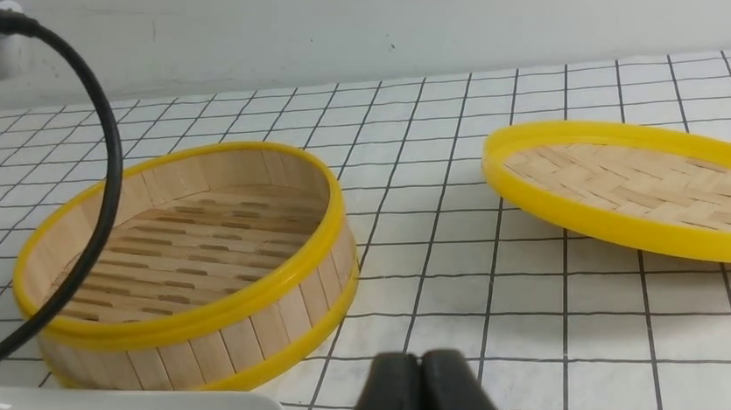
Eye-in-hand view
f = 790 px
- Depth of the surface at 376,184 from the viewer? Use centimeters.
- The depth is 66.4 centimeters.
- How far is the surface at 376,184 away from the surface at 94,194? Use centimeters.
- Straight line: 22.1 centimeters.
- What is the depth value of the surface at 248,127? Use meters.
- I'd estimate 0.807 meters.
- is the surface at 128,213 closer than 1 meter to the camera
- Yes
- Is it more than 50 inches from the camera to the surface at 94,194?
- No
